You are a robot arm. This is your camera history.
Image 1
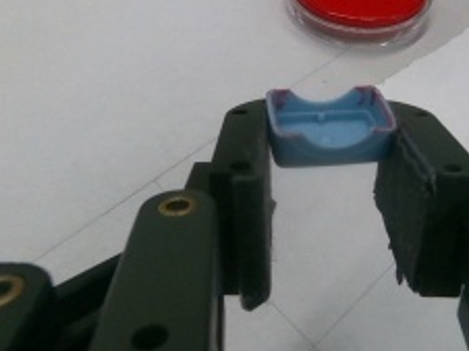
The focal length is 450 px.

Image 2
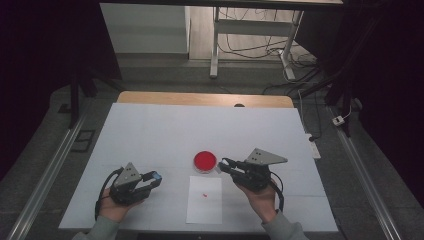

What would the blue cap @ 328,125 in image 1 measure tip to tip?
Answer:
about 2.3 centimetres
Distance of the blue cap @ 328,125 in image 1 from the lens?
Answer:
about 8.6 centimetres
